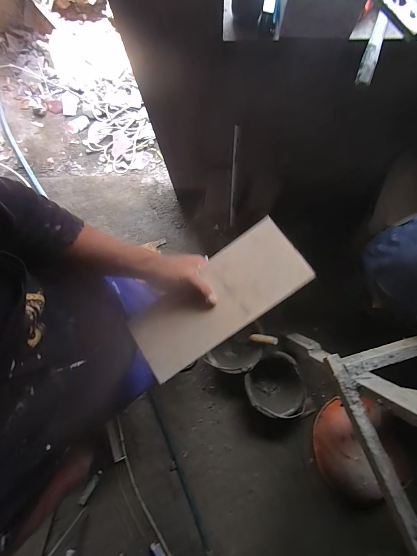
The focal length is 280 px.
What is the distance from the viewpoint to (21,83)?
62.66 inches

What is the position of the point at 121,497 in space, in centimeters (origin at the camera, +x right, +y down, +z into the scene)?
(-37.2, 92.8, 138.1)

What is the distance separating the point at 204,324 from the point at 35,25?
2132mm

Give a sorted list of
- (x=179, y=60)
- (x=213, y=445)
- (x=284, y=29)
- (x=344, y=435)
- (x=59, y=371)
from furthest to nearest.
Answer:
(x=213, y=445) > (x=344, y=435) > (x=179, y=60) > (x=284, y=29) > (x=59, y=371)

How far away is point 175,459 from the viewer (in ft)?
4.573

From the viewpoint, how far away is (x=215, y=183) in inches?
52.10

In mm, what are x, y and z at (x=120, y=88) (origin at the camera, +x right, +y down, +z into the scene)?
(-507, -1116, 1534)

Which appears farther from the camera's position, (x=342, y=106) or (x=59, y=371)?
(x=342, y=106)

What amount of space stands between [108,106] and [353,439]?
2.041 m

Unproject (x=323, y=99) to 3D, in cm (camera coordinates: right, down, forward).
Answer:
(34.4, -54.0, 76.6)

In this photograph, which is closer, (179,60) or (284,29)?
(284,29)

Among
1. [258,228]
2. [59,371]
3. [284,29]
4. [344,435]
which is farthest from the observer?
[344,435]

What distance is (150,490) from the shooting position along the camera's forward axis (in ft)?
4.547

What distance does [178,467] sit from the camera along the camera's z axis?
139.2 centimetres

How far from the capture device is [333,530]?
4.579 feet

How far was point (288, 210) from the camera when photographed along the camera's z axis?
4.887 ft

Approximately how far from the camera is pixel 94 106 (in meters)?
1.541

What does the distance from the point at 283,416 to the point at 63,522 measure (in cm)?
101.2

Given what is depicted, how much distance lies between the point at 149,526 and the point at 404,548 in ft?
3.453

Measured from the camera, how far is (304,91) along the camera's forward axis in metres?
0.724

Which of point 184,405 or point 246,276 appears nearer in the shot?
point 246,276

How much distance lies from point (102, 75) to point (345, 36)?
1.467 metres

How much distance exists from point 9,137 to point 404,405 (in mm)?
2114
